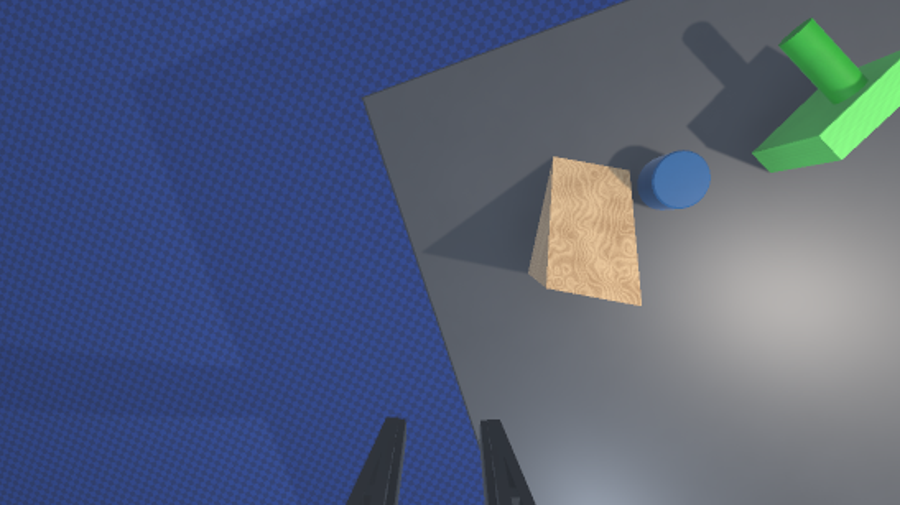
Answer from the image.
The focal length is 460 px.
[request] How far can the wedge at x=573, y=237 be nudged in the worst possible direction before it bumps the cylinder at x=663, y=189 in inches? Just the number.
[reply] 0.3
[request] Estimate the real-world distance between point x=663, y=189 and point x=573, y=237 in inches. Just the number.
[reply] 3.5
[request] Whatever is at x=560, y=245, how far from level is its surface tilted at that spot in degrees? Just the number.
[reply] 44
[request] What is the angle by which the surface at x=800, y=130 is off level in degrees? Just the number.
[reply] 90
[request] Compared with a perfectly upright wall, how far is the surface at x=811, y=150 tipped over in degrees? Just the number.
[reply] 0
